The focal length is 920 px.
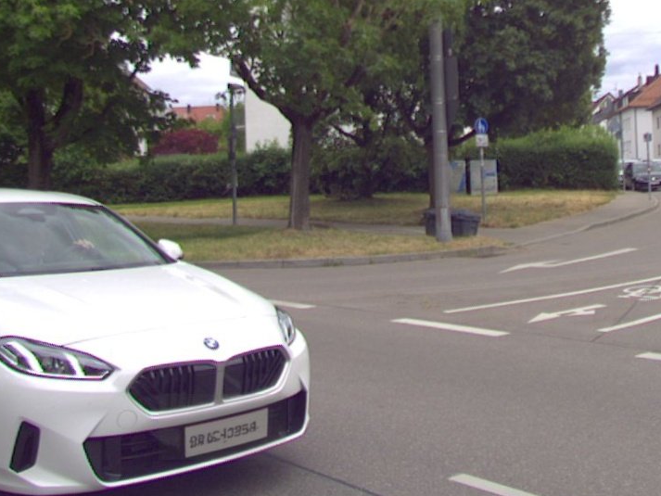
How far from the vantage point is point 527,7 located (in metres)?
24.7

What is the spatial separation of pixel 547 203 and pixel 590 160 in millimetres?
6970

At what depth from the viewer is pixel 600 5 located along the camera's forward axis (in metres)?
25.7

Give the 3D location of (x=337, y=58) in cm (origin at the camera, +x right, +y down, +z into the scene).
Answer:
(19, -397, 1965)

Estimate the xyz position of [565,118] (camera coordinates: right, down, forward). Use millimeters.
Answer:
(7772, -4155, 29892)

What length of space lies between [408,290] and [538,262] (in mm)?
4263

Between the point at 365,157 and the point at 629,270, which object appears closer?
the point at 629,270

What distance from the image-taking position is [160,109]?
76.0ft

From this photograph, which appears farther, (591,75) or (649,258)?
(591,75)

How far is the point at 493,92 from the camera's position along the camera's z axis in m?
25.9

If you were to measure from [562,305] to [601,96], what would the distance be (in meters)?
20.2

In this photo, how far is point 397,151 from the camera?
32.0 m

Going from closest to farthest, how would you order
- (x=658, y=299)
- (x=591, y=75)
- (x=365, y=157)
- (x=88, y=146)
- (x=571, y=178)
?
1. (x=658, y=299)
2. (x=88, y=146)
3. (x=591, y=75)
4. (x=365, y=157)
5. (x=571, y=178)

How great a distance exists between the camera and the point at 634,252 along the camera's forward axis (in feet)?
58.0

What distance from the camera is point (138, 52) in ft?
67.7

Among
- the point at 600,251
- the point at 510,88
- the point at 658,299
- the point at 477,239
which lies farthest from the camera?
the point at 510,88

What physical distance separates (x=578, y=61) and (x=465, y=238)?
1016cm

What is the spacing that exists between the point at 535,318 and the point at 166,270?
221 inches

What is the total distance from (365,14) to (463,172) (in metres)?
19.8

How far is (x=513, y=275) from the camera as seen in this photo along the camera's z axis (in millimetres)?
14335

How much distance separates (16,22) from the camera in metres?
18.4

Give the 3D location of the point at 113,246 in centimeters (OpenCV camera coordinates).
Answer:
(-139, -2, 603)

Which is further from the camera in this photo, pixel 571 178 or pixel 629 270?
pixel 571 178
